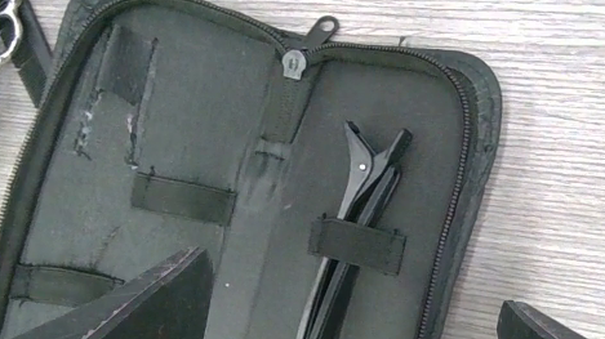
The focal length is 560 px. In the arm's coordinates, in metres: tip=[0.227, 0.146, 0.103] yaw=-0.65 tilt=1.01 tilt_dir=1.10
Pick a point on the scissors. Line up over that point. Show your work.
Scissors: at (3, 31)
Where the gripper would land: (399, 310)
Offset right in the image ≈ -0.220 m
Offset up in the image ≈ 0.147 m
Image right, in the arm's axes = (cos(yaw), sin(yaw)) = (cos(-0.65), sin(-0.65)) = (0.796, -0.605)
Image up, in the arm's axes = (-sin(yaw), cos(yaw)) = (0.605, 0.796)
Move = offset right * image right + offset up * image up = -0.220 * (0.796, -0.605) + 0.147 * (0.605, 0.796) = (-0.086, 0.250) m
New position = tip + move = (0.227, 0.146) + (-0.086, 0.250) = (0.141, 0.396) m
Length of the move = sqrt((-0.086)^2 + 0.250^2) = 0.264 m
Lined up before moving (within 0.02 m)? 0.264 >= 0.02, so no
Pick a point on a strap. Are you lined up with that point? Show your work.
Strap: at (345, 241)
Where the gripper would land: (399, 310)
Offset right in the image ≈ -0.021 m
Offset up in the image ≈ 0.027 m
Image right, in the arm's axes = (cos(yaw), sin(yaw)) = (cos(-0.65), sin(-0.65)) = (0.796, -0.605)
Image up, in the arm's axes = (-sin(yaw), cos(yaw)) = (0.605, 0.796)
Move = offset right * image right + offset up * image up = -0.021 * (0.796, -0.605) + 0.027 * (0.605, 0.796) = (0.000, 0.034) m
New position = tip + move = (0.227, 0.146) + (0.000, 0.034) = (0.227, 0.180) m
Length of the move = sqrt(0.000^2 + 0.034^2) = 0.034 m
Lined up (within 0.02 m)? 0.034 >= 0.02, so no
